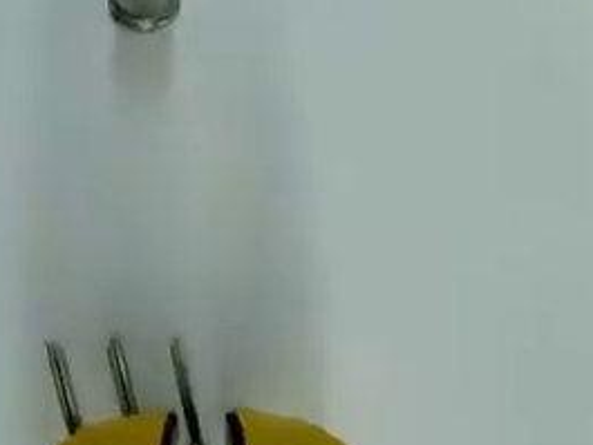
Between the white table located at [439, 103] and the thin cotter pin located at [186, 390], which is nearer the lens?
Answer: The thin cotter pin.
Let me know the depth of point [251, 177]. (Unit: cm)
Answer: 13.9 centimeters.
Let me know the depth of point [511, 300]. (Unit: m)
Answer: 0.150 meters.
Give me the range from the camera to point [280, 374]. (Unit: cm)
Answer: 12.8 centimeters.
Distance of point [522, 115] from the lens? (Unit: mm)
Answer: 171 millimeters.
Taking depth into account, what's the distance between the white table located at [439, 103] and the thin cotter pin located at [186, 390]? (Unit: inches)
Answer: 5.0 inches.
